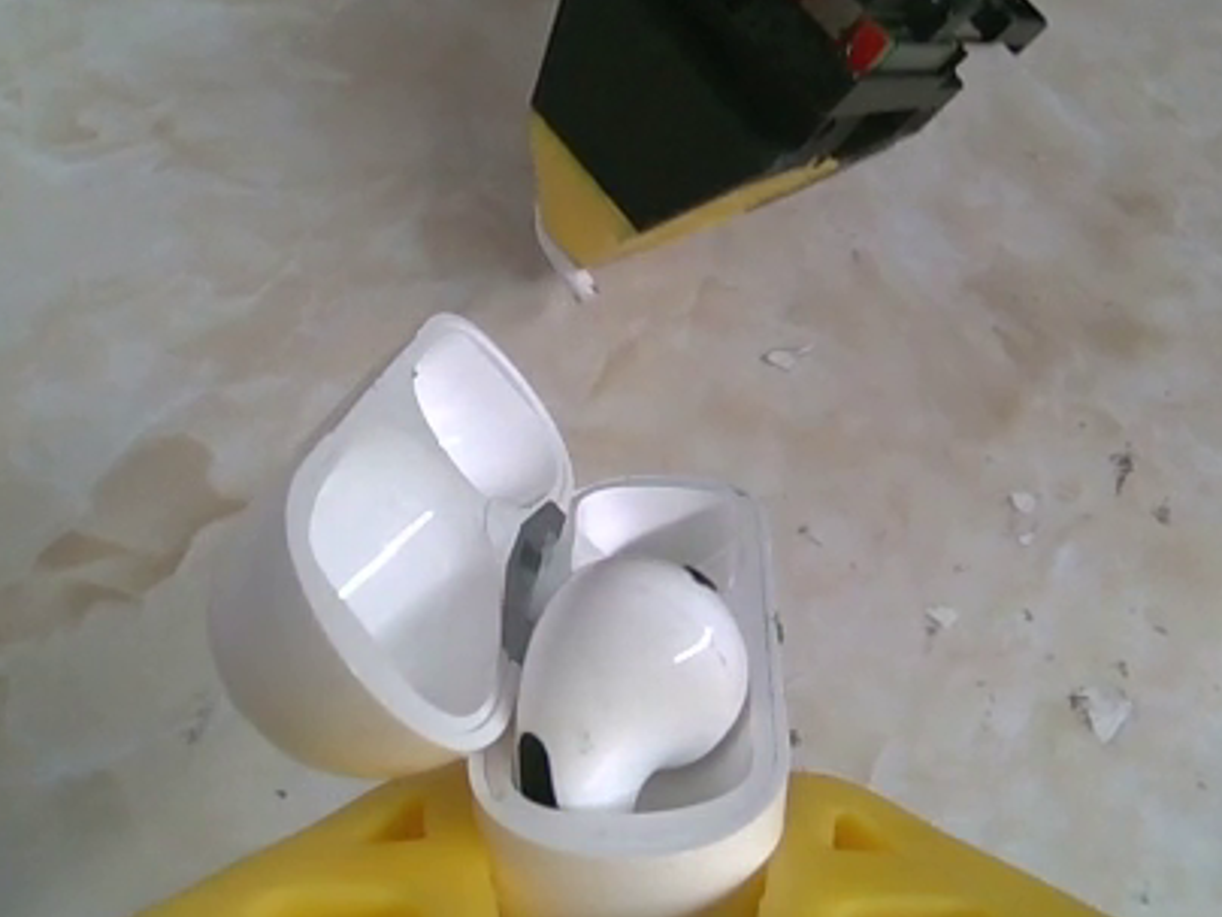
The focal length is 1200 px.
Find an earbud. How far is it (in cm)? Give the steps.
Location: (636, 658)
Edges: (521, 683), (745, 683)
Apparent size = 745 - 521 = 224 px
True size ~ 1.5 cm
Distance = focal length * true size / apparent size = 1200 * 1.5 / 224 = 8.0 cm
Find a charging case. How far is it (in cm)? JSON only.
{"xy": [361, 570], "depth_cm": 7.9}
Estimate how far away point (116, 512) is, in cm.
23.6
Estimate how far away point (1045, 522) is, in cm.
30.7
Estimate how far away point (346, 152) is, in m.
0.312
